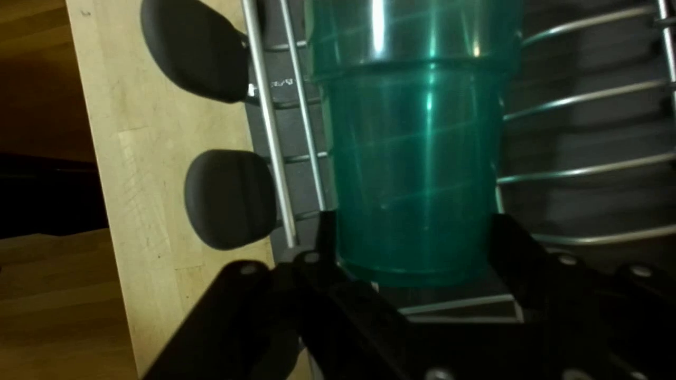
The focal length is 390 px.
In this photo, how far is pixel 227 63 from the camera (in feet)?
0.50

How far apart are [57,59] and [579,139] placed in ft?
4.82

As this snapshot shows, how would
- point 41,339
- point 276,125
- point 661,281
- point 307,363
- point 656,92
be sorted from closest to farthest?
point 661,281, point 276,125, point 656,92, point 307,363, point 41,339

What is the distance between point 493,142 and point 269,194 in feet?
0.29

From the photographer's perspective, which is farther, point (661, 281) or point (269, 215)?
point (269, 215)

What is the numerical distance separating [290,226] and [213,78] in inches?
2.47

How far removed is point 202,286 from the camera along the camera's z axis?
27.8cm

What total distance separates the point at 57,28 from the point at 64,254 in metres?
0.70

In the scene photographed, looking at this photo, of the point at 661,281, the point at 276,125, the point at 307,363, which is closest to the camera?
the point at 661,281

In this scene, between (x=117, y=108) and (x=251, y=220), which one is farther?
(x=117, y=108)

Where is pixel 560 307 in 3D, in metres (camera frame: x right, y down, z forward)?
(0.052, 0.028, 0.093)

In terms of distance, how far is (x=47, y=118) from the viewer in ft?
4.01

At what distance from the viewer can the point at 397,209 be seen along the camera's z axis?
0.443 ft

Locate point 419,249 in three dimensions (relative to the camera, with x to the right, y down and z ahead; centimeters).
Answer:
(2.8, 2.0, 13.7)

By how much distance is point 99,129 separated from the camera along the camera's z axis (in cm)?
27.9

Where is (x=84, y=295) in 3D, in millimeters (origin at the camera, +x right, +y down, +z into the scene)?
(-804, 327, 1217)

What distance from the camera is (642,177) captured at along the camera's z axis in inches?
8.26

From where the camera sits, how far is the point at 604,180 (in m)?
0.21

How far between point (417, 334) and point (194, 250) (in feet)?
0.76

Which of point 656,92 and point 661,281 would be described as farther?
point 656,92

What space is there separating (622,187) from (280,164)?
190mm

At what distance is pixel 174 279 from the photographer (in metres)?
0.28

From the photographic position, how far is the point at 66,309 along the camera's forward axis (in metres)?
1.23
